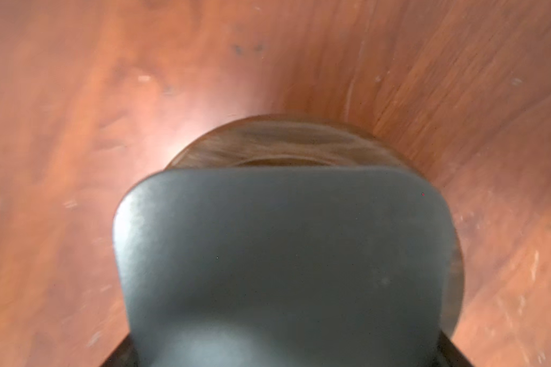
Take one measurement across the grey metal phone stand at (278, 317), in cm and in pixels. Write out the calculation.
True size ≈ 6.4 cm
Edges: (128, 317), (438, 317)
Size in pixels = 438 − 128 = 310 px
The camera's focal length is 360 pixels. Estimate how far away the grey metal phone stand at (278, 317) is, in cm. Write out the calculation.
Distance = focal length × true size ÷ size in pixels = 360 × 6.4 ÷ 310 = 7.4 cm
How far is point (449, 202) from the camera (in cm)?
13.6
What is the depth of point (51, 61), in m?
0.16
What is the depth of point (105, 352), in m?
0.20
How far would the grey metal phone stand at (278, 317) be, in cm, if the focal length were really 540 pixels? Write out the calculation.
Distance = focal length × true size ÷ size in pixels = 540 × 6.4 ÷ 310 = 11.1 cm
